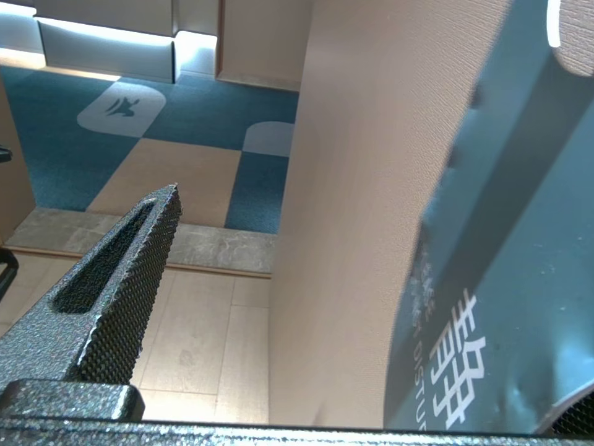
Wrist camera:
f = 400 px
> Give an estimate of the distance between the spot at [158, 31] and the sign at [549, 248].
3.03 metres
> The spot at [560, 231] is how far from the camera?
0.07 metres
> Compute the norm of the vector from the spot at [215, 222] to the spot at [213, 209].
0.10 metres
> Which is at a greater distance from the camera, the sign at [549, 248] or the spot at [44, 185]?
The spot at [44, 185]
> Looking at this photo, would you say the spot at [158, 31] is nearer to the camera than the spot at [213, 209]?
No
